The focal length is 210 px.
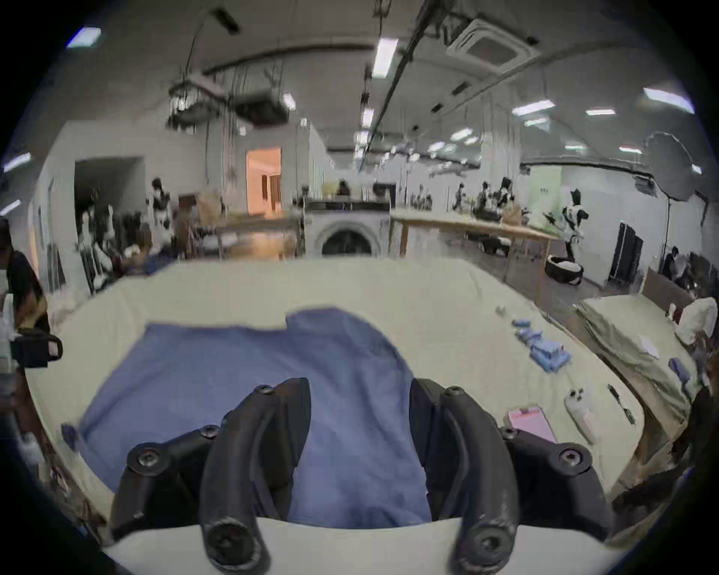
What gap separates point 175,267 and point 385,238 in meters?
1.33

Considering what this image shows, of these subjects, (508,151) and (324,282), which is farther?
(508,151)

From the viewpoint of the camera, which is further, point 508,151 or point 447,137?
point 447,137

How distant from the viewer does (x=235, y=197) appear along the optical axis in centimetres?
542.8

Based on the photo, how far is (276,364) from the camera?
0.36 metres

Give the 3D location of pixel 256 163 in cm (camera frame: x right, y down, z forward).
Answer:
(-324.7, -391.5, 547.5)

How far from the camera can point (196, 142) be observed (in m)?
3.80

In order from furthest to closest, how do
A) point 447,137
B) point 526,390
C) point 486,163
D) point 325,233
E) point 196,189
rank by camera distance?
point 447,137 → point 486,163 → point 196,189 → point 325,233 → point 526,390

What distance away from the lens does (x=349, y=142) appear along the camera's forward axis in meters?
6.83

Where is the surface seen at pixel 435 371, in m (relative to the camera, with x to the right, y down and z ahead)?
(0.143, 0.157, 0.363)

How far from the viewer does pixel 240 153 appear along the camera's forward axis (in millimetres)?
4932

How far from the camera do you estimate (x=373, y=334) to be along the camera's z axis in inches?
17.36

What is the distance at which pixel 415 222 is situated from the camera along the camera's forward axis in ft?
4.51

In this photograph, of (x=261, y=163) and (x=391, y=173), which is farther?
(x=391, y=173)

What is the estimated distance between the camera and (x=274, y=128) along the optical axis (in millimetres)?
4776

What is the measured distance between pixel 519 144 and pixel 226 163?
871.2cm

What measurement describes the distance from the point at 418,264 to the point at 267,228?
1169mm

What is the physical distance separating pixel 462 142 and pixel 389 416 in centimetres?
870.0

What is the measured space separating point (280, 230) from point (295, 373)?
1.44 meters

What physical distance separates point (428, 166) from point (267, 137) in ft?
18.44

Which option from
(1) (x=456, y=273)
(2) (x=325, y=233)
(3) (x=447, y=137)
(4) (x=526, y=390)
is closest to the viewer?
(4) (x=526, y=390)

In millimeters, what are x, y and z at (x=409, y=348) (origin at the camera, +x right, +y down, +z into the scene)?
(105, 127, 424)

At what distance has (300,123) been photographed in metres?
4.84
